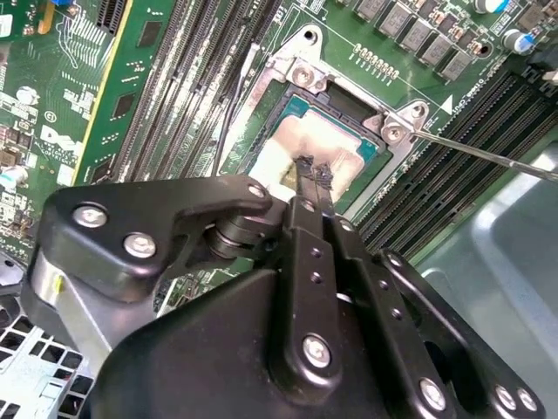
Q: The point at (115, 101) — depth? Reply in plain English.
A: About 12.7 centimeters from the camera.
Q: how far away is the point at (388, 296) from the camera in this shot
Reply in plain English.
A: Approximately 9.0 centimeters.
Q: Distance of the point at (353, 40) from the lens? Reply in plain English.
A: 13.4 centimeters.
